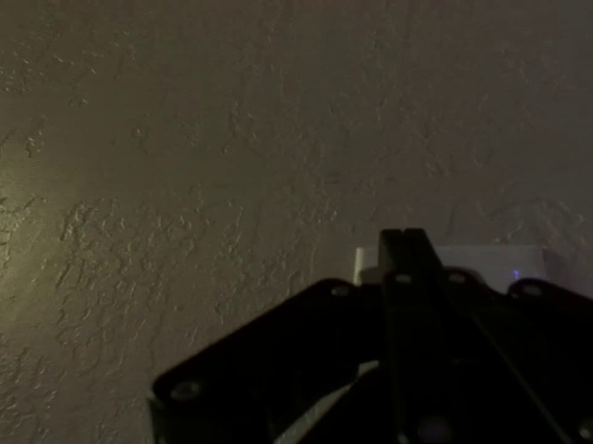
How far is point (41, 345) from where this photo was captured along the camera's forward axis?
227 millimetres

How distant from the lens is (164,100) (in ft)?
1.022

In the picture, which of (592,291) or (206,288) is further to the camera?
(206,288)

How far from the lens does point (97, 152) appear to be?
299mm

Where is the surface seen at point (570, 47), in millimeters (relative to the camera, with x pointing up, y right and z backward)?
(98, 154, -247)

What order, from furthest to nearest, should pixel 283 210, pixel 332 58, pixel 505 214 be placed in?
1. pixel 332 58
2. pixel 283 210
3. pixel 505 214

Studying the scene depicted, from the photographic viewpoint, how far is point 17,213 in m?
0.285

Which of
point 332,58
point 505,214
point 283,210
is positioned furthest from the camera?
point 332,58

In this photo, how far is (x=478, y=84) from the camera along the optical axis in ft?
0.818

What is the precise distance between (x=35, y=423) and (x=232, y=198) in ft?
0.444

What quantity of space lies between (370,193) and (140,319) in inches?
5.02

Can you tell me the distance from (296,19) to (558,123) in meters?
0.193

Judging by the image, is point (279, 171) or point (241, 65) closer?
point (279, 171)

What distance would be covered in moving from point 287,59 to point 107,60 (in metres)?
0.150

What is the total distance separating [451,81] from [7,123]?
1.021 feet

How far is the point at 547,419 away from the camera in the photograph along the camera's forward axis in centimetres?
7.2

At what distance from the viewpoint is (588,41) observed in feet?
0.806

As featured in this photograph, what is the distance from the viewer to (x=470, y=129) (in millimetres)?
234

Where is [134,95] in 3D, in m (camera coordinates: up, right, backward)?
(0.088, -0.112, -0.324)

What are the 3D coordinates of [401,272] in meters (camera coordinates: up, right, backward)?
(-0.015, 0.031, -0.130)

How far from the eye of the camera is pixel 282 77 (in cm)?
29.5

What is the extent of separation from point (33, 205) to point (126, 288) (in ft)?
0.330

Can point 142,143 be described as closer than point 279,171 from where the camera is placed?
No
